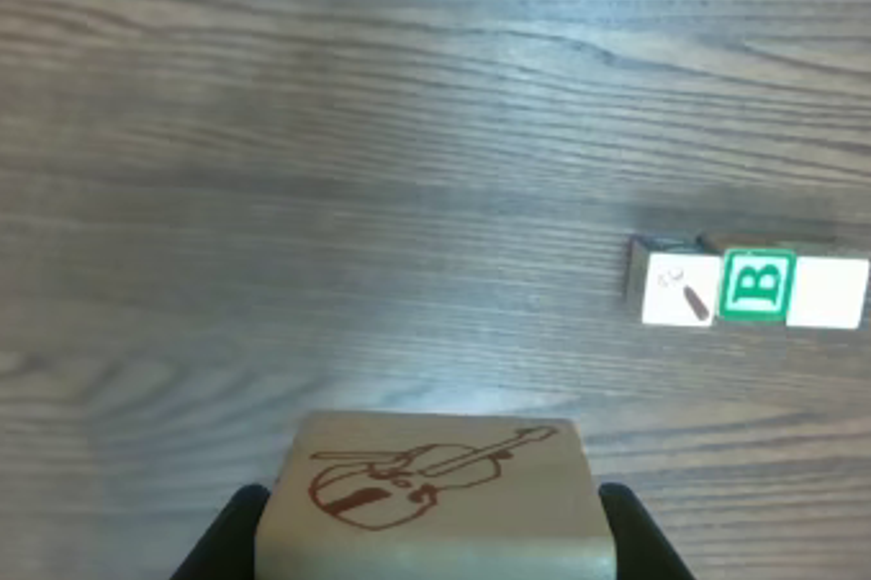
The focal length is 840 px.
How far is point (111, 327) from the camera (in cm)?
37.4
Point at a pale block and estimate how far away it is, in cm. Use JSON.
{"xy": [435, 550], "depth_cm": 7.1}
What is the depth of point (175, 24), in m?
0.343
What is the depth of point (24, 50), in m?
0.344
